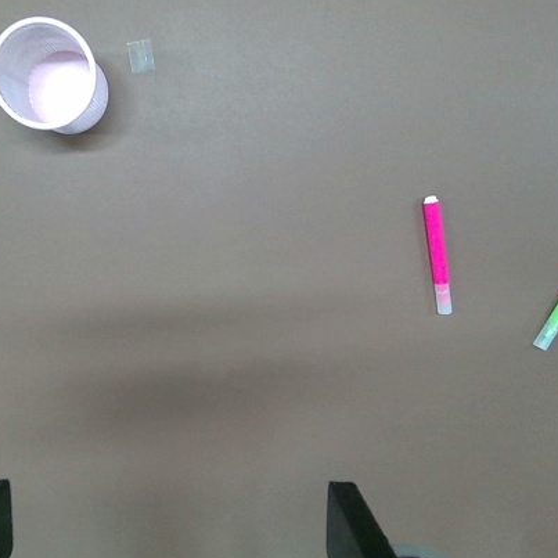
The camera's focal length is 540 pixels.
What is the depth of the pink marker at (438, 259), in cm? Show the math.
Physical size: about 13.2 cm
Edges: (430, 197), (446, 314)
Size in pixels = sqrt((446 - 430)^2 + (314 - 197)^2) = 118 px
Distance from the camera = focal length * physical size / size in pixels = 540 * 13.2 / 118 = 60.4 cm
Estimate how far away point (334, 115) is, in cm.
55.5
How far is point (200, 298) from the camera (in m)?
0.59
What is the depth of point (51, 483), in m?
0.63
